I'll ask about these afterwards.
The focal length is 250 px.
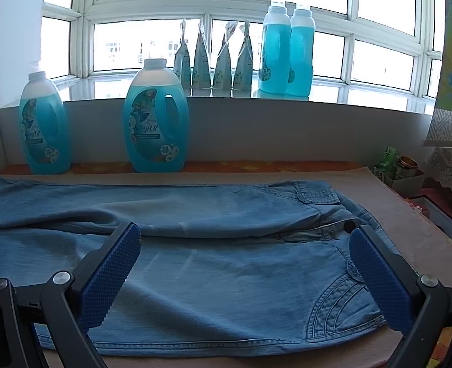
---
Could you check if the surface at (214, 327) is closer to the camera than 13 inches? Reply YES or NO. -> YES
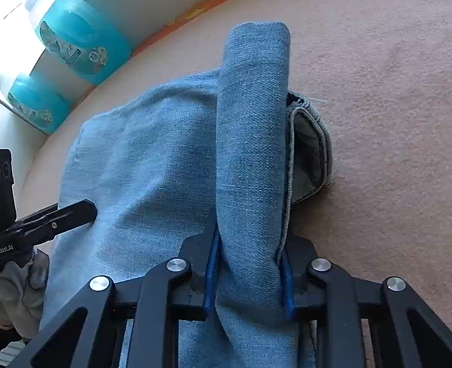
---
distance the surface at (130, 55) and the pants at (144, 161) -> 17 inches
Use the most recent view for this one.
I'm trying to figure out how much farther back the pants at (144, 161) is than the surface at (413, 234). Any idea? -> 2 inches
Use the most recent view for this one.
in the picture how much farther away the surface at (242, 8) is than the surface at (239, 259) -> 8 inches
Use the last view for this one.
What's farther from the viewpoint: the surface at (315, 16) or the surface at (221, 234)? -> the surface at (315, 16)
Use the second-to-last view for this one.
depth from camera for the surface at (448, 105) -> 26 inches
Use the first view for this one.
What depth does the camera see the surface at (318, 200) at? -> 20 inches
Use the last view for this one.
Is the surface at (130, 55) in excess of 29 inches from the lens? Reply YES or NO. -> NO
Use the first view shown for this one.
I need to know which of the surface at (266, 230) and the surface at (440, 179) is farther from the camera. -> the surface at (440, 179)
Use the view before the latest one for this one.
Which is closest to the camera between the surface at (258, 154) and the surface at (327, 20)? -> the surface at (258, 154)
